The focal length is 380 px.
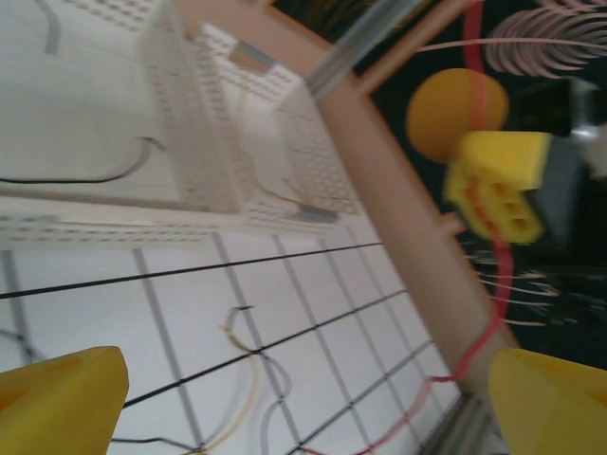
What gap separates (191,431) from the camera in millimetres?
303

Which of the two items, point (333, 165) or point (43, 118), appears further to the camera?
point (333, 165)

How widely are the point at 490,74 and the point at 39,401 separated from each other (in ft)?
2.545

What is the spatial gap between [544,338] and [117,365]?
72.6 centimetres

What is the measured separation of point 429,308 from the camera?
2.437ft

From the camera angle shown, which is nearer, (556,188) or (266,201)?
(556,188)

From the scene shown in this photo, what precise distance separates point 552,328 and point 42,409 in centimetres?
74.2

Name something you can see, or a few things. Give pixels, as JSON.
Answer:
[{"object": "red cable", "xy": [505, 284]}, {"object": "tan cable", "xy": [253, 380]}]

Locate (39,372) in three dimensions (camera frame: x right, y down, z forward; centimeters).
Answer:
(-5.4, 2.9, 7.7)

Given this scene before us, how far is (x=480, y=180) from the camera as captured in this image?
19.3 cm

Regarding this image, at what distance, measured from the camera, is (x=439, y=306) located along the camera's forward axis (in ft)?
2.403

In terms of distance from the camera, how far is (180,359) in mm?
328

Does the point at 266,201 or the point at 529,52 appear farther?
the point at 529,52

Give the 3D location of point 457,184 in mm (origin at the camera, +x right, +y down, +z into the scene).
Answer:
(85, -25, 204)

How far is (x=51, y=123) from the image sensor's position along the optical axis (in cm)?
35.2

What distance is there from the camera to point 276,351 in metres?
0.410

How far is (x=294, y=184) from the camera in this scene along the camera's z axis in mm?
610

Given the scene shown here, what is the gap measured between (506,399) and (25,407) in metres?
0.099
